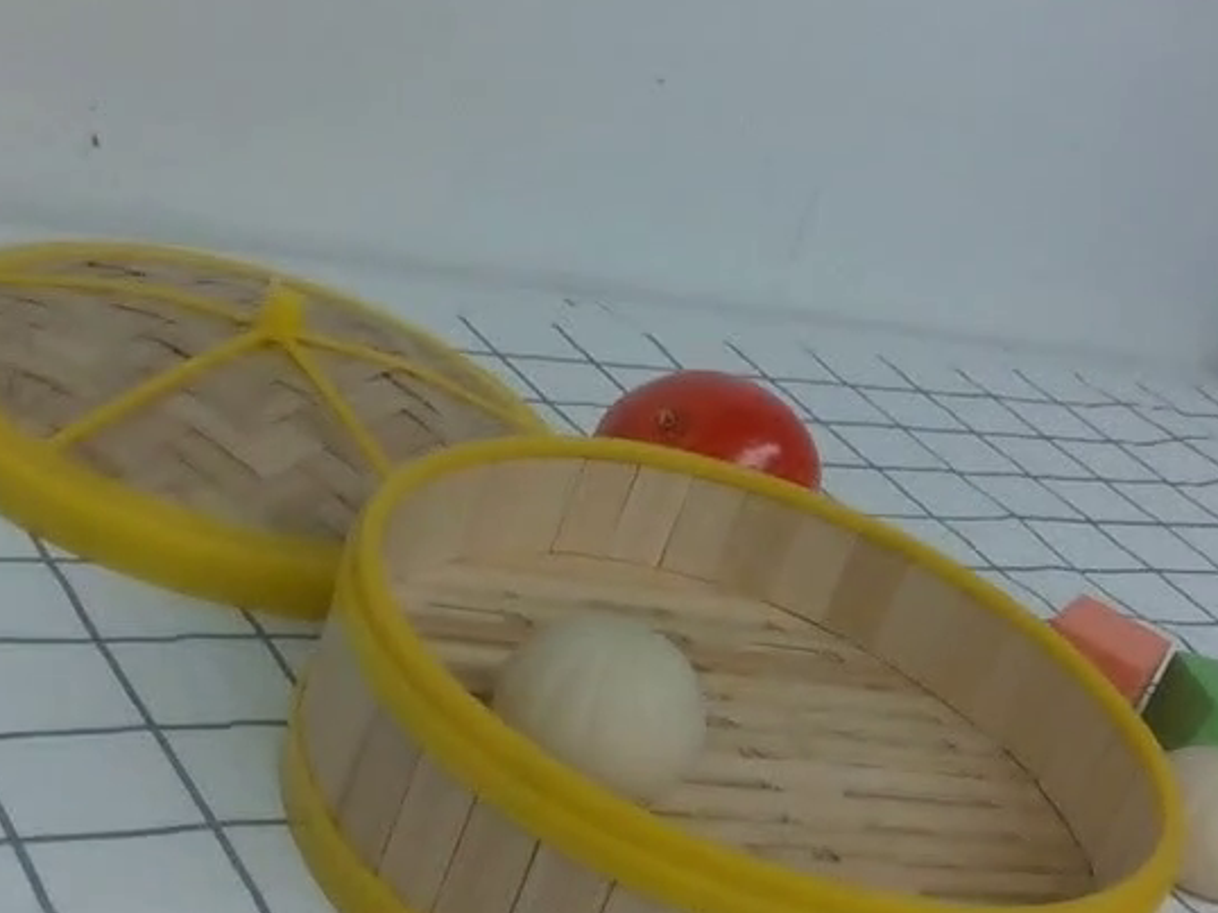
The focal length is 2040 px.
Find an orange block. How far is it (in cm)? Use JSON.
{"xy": [1135, 640], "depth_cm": 69.0}
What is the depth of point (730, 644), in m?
0.581
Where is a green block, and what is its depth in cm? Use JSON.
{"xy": [1216, 707], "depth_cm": 64.5}
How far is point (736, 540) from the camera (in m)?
0.603
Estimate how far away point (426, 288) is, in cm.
84.4
